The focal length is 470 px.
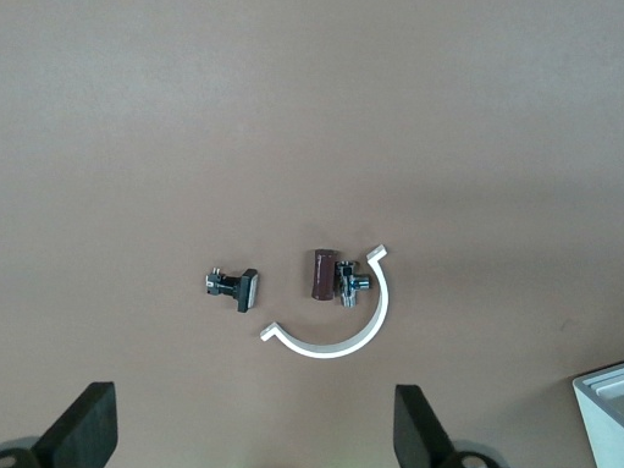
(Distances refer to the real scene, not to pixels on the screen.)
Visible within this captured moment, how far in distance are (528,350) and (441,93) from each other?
36.1 centimetres

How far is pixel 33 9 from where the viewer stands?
1.757ft

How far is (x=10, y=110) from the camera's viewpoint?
56.0 centimetres

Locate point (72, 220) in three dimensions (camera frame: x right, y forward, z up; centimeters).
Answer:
(-31.0, 59.4, 1.7)

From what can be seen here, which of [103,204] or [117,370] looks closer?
[103,204]

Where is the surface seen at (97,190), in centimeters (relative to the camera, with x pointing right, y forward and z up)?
(-27.4, 58.6, 5.6)

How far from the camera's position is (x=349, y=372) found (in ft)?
2.142

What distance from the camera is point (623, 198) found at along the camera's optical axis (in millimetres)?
609

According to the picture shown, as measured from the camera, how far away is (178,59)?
0.554 m

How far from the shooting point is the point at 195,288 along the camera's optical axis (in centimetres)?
62.0

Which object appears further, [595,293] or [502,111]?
[595,293]

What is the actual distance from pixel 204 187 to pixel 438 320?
35.3cm

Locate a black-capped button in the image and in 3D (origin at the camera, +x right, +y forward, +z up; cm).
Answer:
(238, 288), at (-9.3, 59.8, -7.0)

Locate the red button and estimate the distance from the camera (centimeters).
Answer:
(320, 275), 59.4 centimeters

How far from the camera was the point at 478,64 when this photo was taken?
0.566 metres

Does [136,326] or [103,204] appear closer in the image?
[103,204]

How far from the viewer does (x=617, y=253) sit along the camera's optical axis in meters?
0.626

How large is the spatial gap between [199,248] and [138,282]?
9.6cm

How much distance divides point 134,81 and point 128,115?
4.2cm

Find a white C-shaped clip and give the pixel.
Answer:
(362,336)
